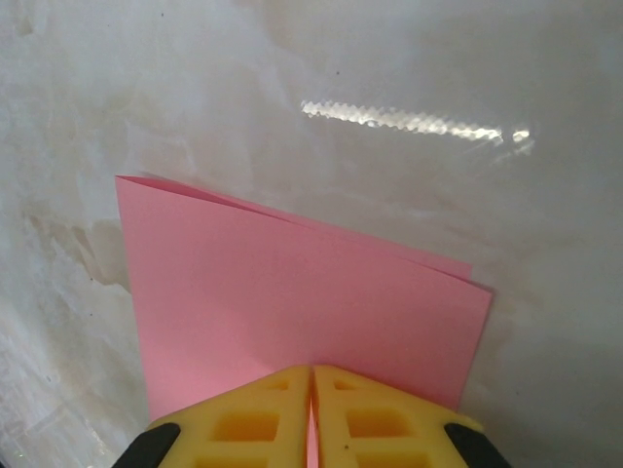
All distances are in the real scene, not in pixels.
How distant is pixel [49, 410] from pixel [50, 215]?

roughly 145 mm

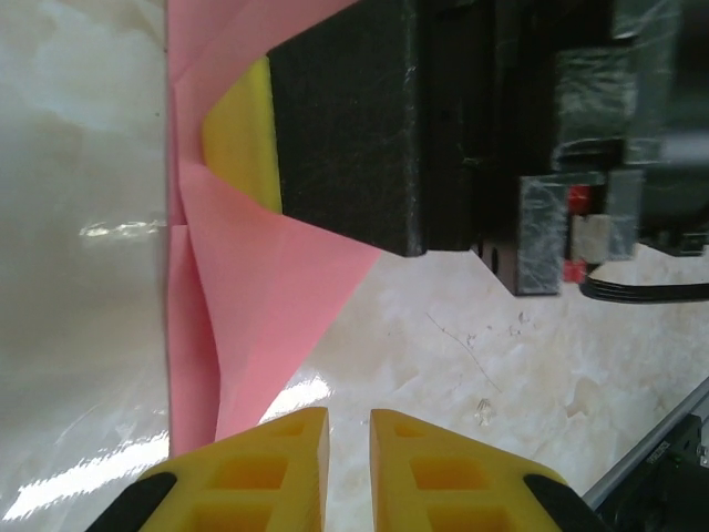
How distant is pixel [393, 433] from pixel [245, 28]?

roughly 129 mm

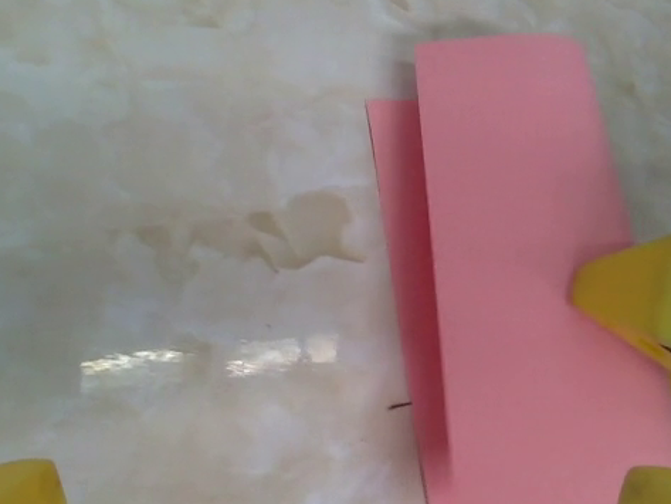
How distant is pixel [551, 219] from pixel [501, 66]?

roughly 64 mm

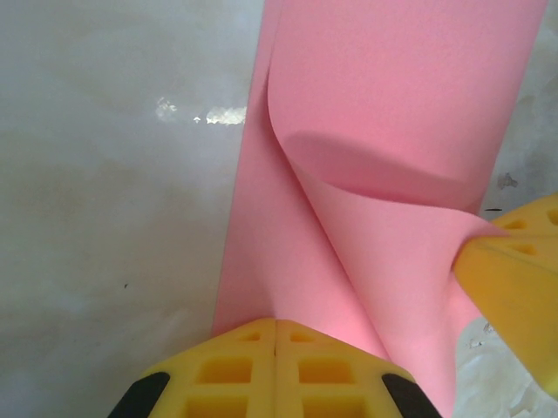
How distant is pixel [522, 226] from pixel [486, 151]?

roughly 35 mm

